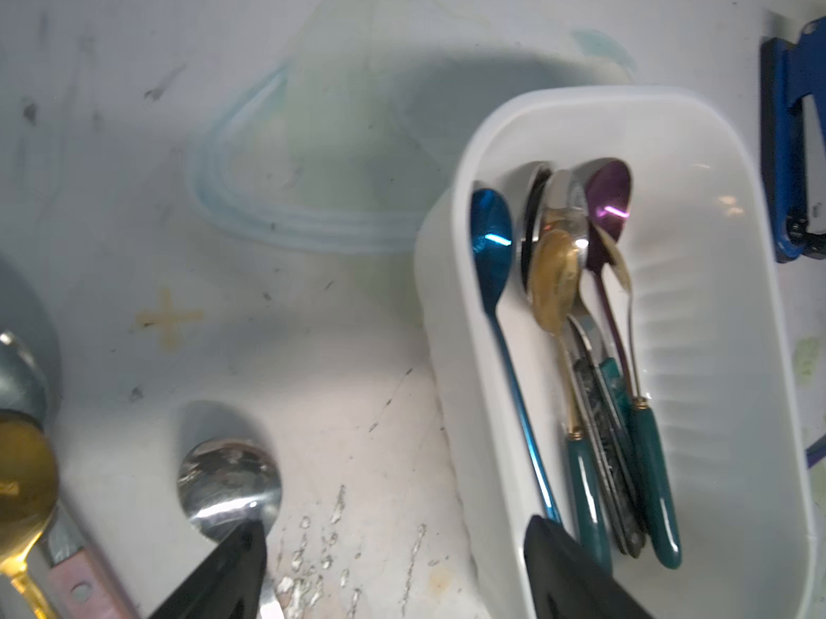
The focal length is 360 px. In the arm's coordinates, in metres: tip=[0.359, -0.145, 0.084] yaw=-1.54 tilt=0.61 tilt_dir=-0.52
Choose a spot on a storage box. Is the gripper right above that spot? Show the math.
Storage box: at (712, 368)
Spot straight below the gripper: (343, 439)
Error right in the image ~ 0.191 m
Error up in the image ~ 0.026 m
Image right, in the arm's axes = (cos(yaw), sin(yaw)) = (cos(-1.54), sin(-1.54)) = (0.031, -1.000)
Image up, in the arm's axes = (-sin(yaw), cos(yaw)) = (1.000, 0.031)
Move = error right * image right + error up * image up = 0.191 * (0.031, -1.000) + 0.026 * (1.000, 0.031) = (0.032, -0.190) m
Target = tip + move = (0.359, -0.145) + (0.032, -0.190) = (0.391, -0.335) m
Length of the move = sqrt(0.032**2 + (-0.190)**2) = 0.193 m
Lined up (within 0.02 m)? 0.193 >= 0.02, so no
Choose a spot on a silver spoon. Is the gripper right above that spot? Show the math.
Silver spoon: at (227, 484)
Spot straight below the gripper: (343, 439)
Error right in the image ~ -0.046 m
Error up in the image ~ -0.005 m
Image right, in the arm's axes = (cos(yaw), sin(yaw)) = (cos(-1.54), sin(-1.54)) = (0.031, -1.000)
Image up, in the arm's axes = (-sin(yaw), cos(yaw)) = (1.000, 0.031)
Move = error right * image right + error up * image up = -0.046 * (0.031, -1.000) + (-0.005) * (1.000, 0.031) = (-0.006, 0.046) m
Target = tip + move = (0.359, -0.145) + (-0.006, 0.046) = (0.353, -0.099) m
Length of the move = sqrt((-0.006)**2 + 0.046**2) = 0.046 m
Lined up (within 0.02 m)? 0.046 >= 0.02, so no
